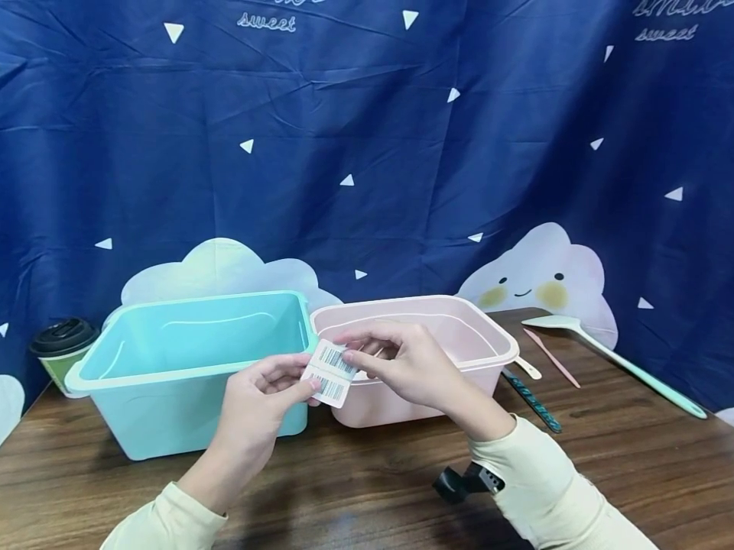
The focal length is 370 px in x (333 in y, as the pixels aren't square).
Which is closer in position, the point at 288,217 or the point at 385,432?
the point at 385,432

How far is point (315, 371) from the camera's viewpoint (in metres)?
0.370

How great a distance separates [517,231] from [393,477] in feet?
1.717

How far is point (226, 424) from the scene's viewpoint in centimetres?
30.9

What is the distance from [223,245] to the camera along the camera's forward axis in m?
0.607

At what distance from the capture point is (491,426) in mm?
324

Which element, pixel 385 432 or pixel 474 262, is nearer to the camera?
pixel 385 432

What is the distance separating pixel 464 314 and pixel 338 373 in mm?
323

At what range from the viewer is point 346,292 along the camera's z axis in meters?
0.739

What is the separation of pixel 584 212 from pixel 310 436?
25.90 inches

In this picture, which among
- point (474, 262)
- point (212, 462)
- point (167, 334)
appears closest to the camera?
point (212, 462)

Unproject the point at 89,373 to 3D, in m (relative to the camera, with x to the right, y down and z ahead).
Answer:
(-0.345, 0.137, 0.432)

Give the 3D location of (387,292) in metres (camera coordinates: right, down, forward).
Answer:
(0.039, 0.038, 0.744)

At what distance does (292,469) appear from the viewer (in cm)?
45.4

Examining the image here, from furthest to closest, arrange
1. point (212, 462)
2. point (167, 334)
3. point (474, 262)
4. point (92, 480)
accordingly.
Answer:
point (474, 262) > point (167, 334) > point (92, 480) > point (212, 462)

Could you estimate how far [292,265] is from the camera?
67.1cm

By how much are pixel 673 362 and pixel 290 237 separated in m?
0.673

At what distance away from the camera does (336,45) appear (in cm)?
51.0

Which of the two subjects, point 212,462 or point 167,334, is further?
point 167,334

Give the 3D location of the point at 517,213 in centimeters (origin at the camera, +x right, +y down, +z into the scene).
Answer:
(27.2, -12.3, 68.4)

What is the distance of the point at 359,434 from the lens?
0.528m

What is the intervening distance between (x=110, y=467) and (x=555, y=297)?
882mm

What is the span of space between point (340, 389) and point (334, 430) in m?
0.207
